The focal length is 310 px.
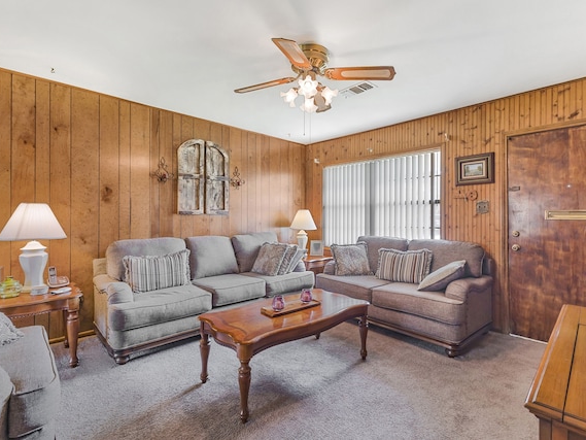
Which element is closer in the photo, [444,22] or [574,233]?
[444,22]

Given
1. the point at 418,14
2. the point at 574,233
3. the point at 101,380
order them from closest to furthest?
the point at 418,14 → the point at 101,380 → the point at 574,233

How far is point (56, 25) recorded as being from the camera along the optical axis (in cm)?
217

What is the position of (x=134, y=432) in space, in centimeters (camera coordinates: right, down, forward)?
(-91, 122, 181)

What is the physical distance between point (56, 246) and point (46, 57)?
5.64ft

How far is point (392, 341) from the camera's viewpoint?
10.1 feet

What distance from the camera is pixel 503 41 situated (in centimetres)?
230

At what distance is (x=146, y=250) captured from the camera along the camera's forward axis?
3407mm

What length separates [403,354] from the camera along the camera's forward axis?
2.79m

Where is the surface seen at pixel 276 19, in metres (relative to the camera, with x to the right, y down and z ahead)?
(-0.11, -1.32, 2.06)

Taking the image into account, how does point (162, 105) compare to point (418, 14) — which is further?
point (162, 105)

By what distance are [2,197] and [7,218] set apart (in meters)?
0.20

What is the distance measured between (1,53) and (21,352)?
2.37 meters

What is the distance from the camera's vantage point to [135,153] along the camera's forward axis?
363 centimetres

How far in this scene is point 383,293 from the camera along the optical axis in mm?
3267

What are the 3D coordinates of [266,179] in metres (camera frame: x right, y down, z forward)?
(-0.42, -0.63, 4.95)

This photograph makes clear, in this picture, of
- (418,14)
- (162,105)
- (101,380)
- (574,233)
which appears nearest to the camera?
(418,14)

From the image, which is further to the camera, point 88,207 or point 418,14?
point 88,207

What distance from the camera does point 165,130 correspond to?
3.85 meters

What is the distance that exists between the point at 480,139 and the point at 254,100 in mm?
2605

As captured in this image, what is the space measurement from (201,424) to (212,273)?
6.73 ft

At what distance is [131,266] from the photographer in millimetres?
3079

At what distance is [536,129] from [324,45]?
2.39m
